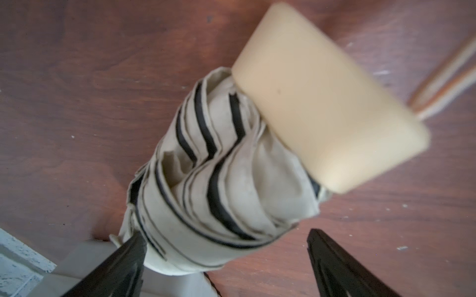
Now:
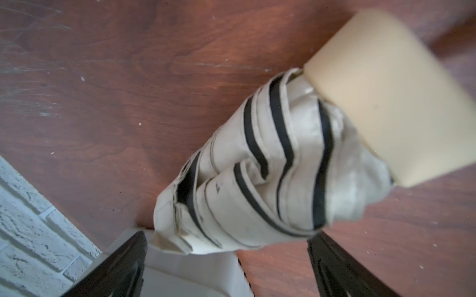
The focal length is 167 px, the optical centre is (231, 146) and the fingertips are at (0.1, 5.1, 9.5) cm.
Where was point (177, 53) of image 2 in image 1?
[94, 67]
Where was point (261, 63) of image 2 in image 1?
[177, 80]
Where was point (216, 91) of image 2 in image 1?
[141, 106]
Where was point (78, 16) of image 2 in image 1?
out of view
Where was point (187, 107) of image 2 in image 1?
[117, 121]
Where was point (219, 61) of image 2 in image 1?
[137, 77]
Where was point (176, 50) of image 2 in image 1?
[93, 65]
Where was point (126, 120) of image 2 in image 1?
[57, 132]
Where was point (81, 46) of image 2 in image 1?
out of view
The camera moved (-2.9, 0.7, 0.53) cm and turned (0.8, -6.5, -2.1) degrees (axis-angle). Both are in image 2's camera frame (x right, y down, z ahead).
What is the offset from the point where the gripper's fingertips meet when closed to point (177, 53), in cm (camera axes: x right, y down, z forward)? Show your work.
Match in image 1: (94, 67)
Lens distortion: small
Without the rotation = (94, 67) rotated by (-0.8, 6.5, 2.1) degrees = (126, 72)
Shift in x = 126 - 177 = -51 px
Pixels from centre = 126 - 231 = -105 px
Depth = (focal length · move right - pixels from centre · move ahead) / shift = (167 · (-2.9) - (-105) · 0.53) / (-51) = (-484.3 - (-55.65)) / (-51) = -428.65 / (-51) = 8.4 cm
Right of the camera ≈ -2.7 cm
Down from the camera ≈ -4.4 cm
Offset = (right, down, depth) - fingertips = (-2.7, -4.4, 8.4) - (0.1, 5.1, 9.5) = (-2.8, -9.5, -1.1) cm
Between the fingers? no
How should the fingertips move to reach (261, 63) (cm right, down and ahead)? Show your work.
Match in image 1: (177, 80)
Lens distortion: small
Without the rotation = (177, 80) rotated by (-0.8, 6.5, 2.1) degrees = (200, 83)
Shift in x = 200 - 261 = -61 px
Pixels from centre = 200 - 231 = -31 px
Depth = (focal length · move right - pixels from centre · move ahead) / shift = (167 · (-2.9) - (-31) · 0.53) / (-61) = (-484.3 - (-16.43)) / (-61) = -467.87 / (-61) = 7.7 cm
Right of the camera ≈ 1.4 cm
Down from the camera ≈ -3.6 cm
Offset = (right, down, depth) - fingertips = (1.4, -3.6, 7.7) - (0.1, 5.1, 9.5) = (1.3, -8.7, -1.8) cm
Between the fingers? no
